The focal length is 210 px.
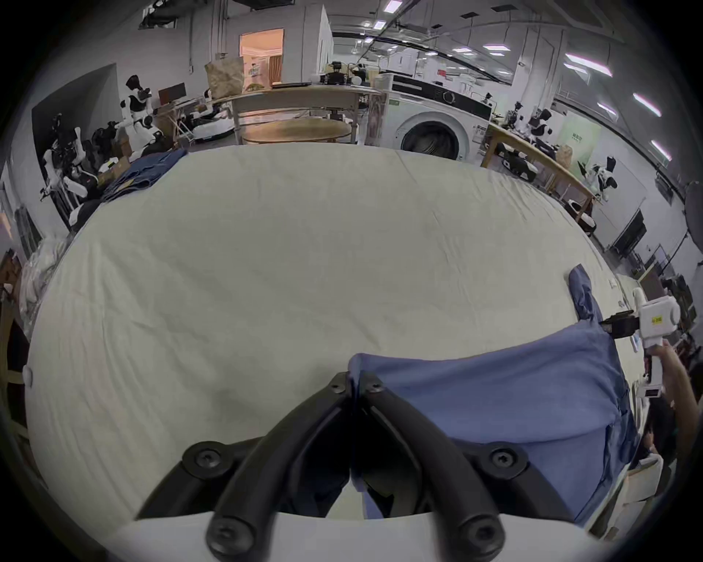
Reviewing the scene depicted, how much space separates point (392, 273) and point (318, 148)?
0.480 m

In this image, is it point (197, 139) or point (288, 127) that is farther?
point (197, 139)

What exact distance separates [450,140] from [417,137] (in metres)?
0.203

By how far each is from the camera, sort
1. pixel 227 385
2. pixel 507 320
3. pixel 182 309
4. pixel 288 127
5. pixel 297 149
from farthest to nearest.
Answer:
pixel 288 127 > pixel 297 149 > pixel 507 320 > pixel 182 309 > pixel 227 385

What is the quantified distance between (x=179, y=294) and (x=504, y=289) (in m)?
0.430

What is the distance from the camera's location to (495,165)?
9.303 ft

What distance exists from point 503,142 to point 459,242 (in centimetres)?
117.1

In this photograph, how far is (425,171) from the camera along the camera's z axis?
475mm

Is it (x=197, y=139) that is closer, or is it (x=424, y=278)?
(x=424, y=278)

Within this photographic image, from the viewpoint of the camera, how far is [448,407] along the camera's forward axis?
14.2cm

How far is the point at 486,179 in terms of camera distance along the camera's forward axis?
1.766 feet

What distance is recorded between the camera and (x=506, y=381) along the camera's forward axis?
0.155m

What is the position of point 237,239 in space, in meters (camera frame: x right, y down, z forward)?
(-0.155, -0.058, 0.252)

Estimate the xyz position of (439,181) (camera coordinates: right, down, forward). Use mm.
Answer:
(214, -245, 445)

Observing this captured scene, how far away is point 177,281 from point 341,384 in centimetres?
23.9

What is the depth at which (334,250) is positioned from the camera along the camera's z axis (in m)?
0.258

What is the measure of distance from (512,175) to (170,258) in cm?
448.9

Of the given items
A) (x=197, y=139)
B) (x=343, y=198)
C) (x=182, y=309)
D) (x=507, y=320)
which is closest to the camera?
(x=182, y=309)

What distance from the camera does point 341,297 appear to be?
218 millimetres

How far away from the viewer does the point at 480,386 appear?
15.3cm

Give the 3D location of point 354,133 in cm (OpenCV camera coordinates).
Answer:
(2.0, -94.0, 110.6)

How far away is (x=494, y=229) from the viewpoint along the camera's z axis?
0.346 m
